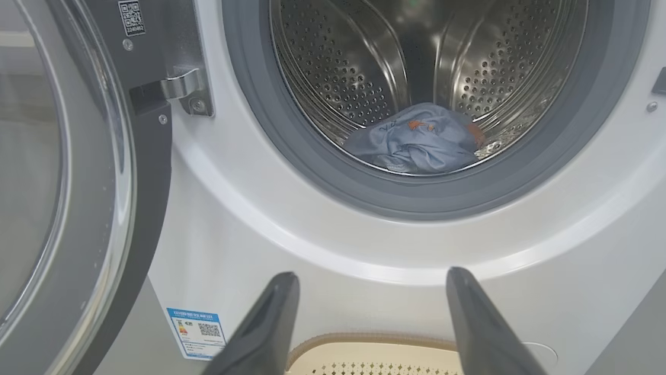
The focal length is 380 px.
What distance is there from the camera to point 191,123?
0.351 m

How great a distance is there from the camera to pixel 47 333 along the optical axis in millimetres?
196

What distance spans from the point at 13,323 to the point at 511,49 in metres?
0.647

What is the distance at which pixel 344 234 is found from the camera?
39.9 centimetres

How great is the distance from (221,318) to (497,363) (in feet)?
1.533

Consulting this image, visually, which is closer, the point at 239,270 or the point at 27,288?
the point at 27,288

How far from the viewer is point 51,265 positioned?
0.225 metres

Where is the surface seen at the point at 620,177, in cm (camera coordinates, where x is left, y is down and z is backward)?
(-26.5, -1.0, -31.3)

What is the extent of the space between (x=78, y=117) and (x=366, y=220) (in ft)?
0.830

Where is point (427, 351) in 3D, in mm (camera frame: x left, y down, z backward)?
(-115, 202, -435)

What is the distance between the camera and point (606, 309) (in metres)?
0.386

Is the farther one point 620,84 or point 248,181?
point 248,181

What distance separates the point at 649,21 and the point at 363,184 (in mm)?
266

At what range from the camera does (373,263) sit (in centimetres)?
41.3

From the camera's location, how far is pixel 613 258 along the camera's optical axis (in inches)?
13.59

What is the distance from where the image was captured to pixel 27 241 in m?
0.229
